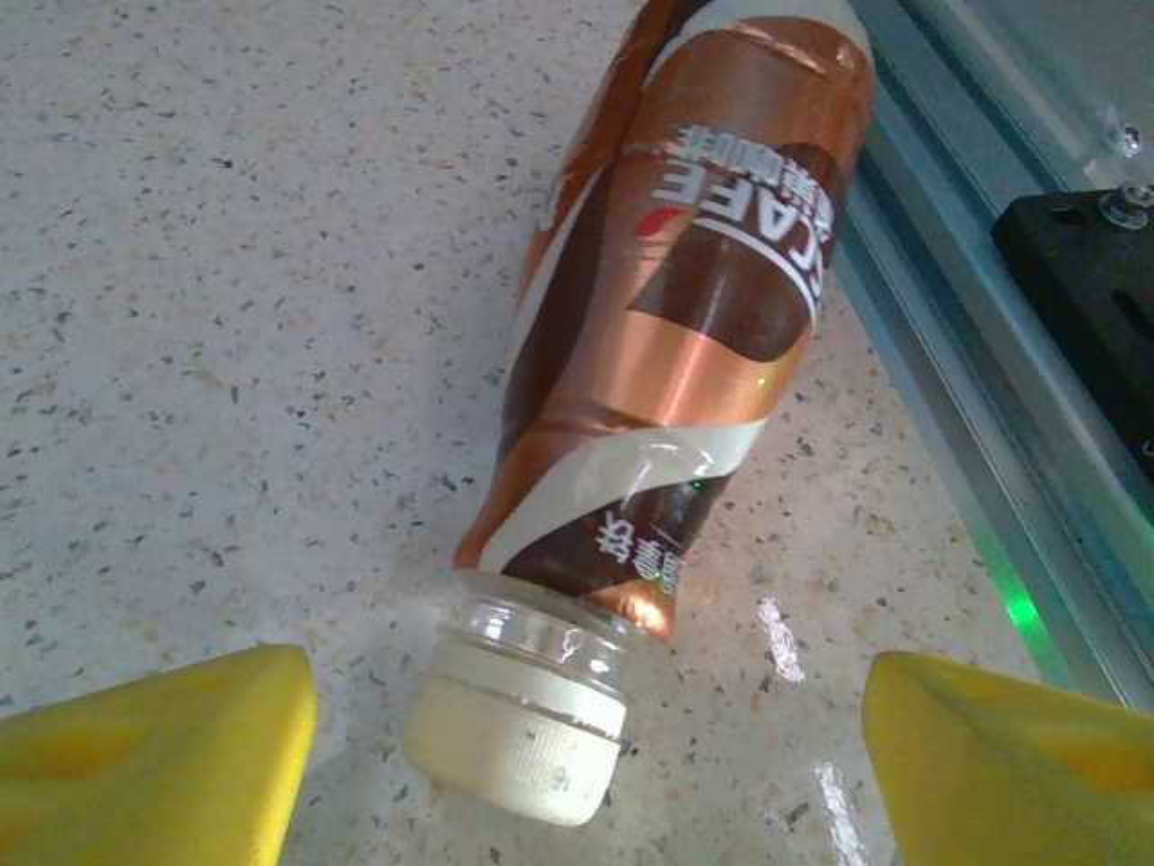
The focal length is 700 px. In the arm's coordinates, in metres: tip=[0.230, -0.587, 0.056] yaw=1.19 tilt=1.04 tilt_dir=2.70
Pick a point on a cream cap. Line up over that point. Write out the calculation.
Cream cap: pixel (523, 722)
Going straight down, the gripper lands at: (586, 690)
Error right in the image ≈ -0.008 m
Error up in the image ≈ -0.004 m
Image right, in the arm's axes = (cos(yaw), sin(yaw)) = (cos(1.19), sin(1.19)) = (0.372, 0.928)
Image up, in the arm's axes = (-sin(yaw), cos(yaw)) = (-0.928, 0.372)
Move = error right * image right + error up * image up = -0.008 * (0.372, 0.928) + (-0.004) * (-0.928, 0.372) = (0.001, -0.009) m
Goal = tip + move = (0.230, -0.587) + (0.001, -0.009) = (0.231, -0.596) m
Length of the move = sqrt(0.001^2 + (-0.009)^2) = 0.009 m
Lined up already (within 0.02 m)? 0.009 < 0.02, so yes
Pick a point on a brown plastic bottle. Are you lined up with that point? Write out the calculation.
Brown plastic bottle: pixel (677, 343)
Going straight down, the gripper lands at: (586, 690)
Error right in the image ≈ 0.012 m
Error up in the image ≈ 0.047 m
Image right, in the arm's axes = (cos(yaw), sin(yaw)) = (cos(1.19), sin(1.19)) = (0.372, 0.928)
Image up, in the arm's axes = (-sin(yaw), cos(yaw)) = (-0.928, 0.372)
Move = error right * image right + error up * image up = 0.012 * (0.372, 0.928) + 0.047 * (-0.928, 0.372) = (-0.039, 0.029) m
Goal = tip + move = (0.230, -0.587) + (-0.039, 0.029) = (0.191, -0.558) m
Length of the move = sqrt((-0.039)^2 + 0.029^2) = 0.049 m
Lined up (within 0.02 m)? 0.049 >= 0.02, so no
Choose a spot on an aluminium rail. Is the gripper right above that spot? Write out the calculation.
Aluminium rail: pixel (974, 361)
Going straight down, the gripper lands at: (586, 690)
Error right in the image ≈ 0.110 m
Error up in the image ≈ 0.098 m
Image right, in the arm's axes = (cos(yaw), sin(yaw)) = (cos(1.19), sin(1.19)) = (0.372, 0.928)
Image up, in the arm's axes = (-sin(yaw), cos(yaw)) = (-0.928, 0.372)
Move = error right * image right + error up * image up = 0.110 * (0.372, 0.928) + 0.098 * (-0.928, 0.372) = (-0.050, 0.139) m
Goal = tip + move = (0.230, -0.587) + (-0.050, 0.139) = (0.180, -0.448) m
Length of the move = sqrt((-0.050)^2 + 0.139^2) = 0.148 m
Lined up (within 0.02 m)? 0.148 >= 0.02, so no
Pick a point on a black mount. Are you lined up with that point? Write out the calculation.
Black mount: pixel (1082, 271)
Going straight down, the gripper lands at: (586, 690)
Error right in the image ≈ 0.134 m
Error up in the image ≈ 0.115 m
Image right, in the arm's axes = (cos(yaw), sin(yaw)) = (cos(1.19), sin(1.19)) = (0.372, 0.928)
Image up, in the arm's axes = (-sin(yaw), cos(yaw)) = (-0.928, 0.372)
Move = error right * image right + error up * image up = 0.134 * (0.372, 0.928) + 0.115 * (-0.928, 0.372) = (-0.057, 0.167) m
Goal = tip + move = (0.230, -0.587) + (-0.057, 0.167) = (0.173, -0.420) m
Length of the move = sqrt((-0.057)^2 + 0.167^2) = 0.176 m
Lined up (within 0.02 m)? 0.176 >= 0.02, so no
